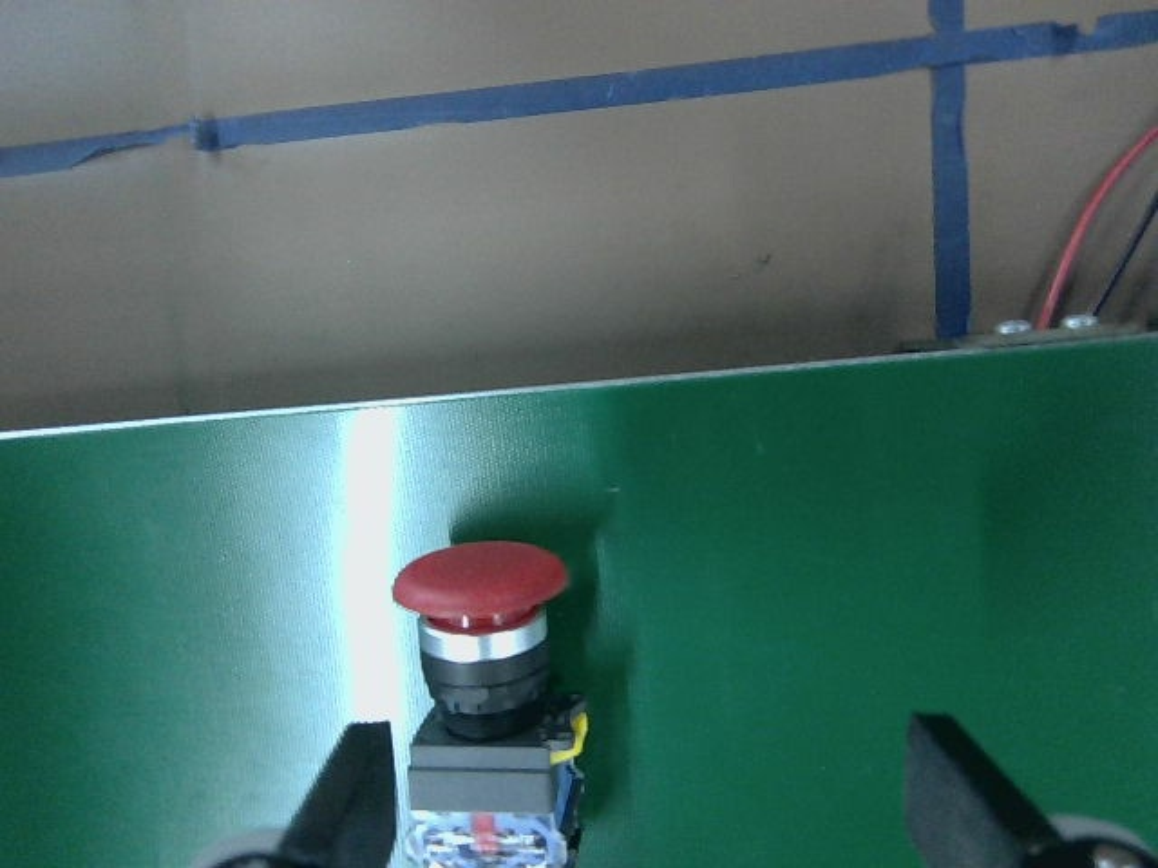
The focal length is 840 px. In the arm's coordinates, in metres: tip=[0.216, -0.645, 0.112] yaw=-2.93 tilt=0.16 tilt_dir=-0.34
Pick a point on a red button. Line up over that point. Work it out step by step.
Red button: at (496, 583)
Going straight down, the gripper lands at: (657, 663)
Offset right in the picture ≈ -0.033 m
Offset up in the picture ≈ 0.026 m
Picture right, in the arm's axes = (cos(yaw), sin(yaw)) = (cos(-2.93), sin(-2.93)) = (-0.978, -0.210)
Picture up, in the arm's axes = (-sin(yaw), cos(yaw)) = (0.210, -0.978)
Move = offset right × picture right + offset up × picture up = -0.033 × (-0.978, -0.210) + 0.026 × (0.210, -0.978) = (0.038, -0.018) m
New position = tip + move = (0.216, -0.645) + (0.038, -0.018) = (0.254, -0.663) m
Length of the move = √(0.038² + (-0.018)²) = 0.042 m
Already lined up (within 0.02 m)? 0.042 ≥ 0.02, so no
